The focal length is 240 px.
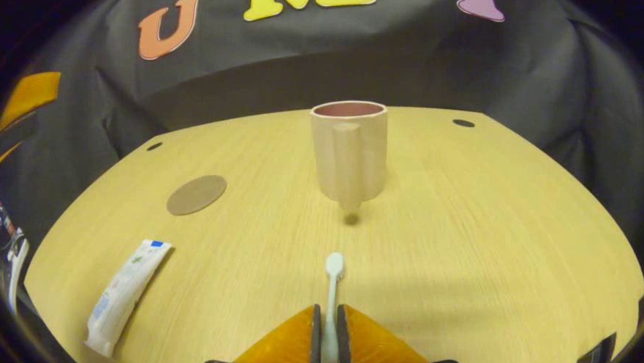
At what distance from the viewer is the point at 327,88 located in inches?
23.61

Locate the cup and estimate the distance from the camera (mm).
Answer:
(350,151), 186 mm

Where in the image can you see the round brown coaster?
(197, 195)

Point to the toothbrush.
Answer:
(332,285)

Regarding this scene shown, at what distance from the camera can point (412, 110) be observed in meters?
0.566

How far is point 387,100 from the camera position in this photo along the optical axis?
1.962 ft

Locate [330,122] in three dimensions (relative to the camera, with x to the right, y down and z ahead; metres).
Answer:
(0.007, -0.060, 0.205)

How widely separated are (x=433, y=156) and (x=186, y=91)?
717 mm

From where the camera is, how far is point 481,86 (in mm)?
496

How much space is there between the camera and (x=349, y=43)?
499mm

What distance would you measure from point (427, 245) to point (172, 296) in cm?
23.7

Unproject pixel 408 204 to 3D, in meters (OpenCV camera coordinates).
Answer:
(0.092, 0.026, 0.236)

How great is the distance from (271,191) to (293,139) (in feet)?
0.614

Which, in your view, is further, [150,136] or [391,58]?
[150,136]

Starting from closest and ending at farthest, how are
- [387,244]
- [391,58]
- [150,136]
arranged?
[387,244], [391,58], [150,136]

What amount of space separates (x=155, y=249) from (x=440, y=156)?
0.406 metres

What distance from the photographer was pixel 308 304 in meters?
0.146

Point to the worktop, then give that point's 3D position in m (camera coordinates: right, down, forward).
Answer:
(483, 233), at (0.158, 0.053, 0.183)

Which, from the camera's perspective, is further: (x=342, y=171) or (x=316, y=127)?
(x=316, y=127)

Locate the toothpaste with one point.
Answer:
(125, 293)

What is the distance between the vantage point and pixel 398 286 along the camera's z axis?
15.1 cm

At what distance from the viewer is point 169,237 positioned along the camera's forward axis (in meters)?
0.223
